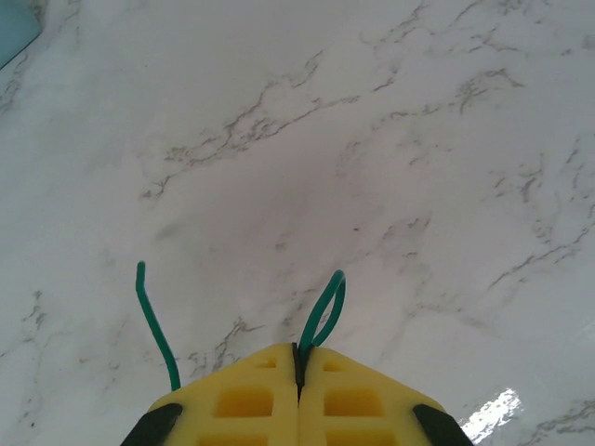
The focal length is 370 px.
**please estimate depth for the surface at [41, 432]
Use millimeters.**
From where the picture was taken, the surface at [41, 432] is about 155 mm away.

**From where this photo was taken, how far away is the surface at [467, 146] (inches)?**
Measured from the camera, the surface at [467, 146] is 5.6 in away.

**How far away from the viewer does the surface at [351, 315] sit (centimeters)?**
The distance from the camera to the surface at [351, 315] is 14.3 cm.

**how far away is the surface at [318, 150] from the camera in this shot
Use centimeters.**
From where the picture was taken, the surface at [318, 150] is about 14.9 cm away.

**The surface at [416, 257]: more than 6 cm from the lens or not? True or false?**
True.

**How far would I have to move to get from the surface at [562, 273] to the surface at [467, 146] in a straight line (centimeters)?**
A string stretched from the surface at [562, 273] to the surface at [467, 146] would measure 5.9 cm.

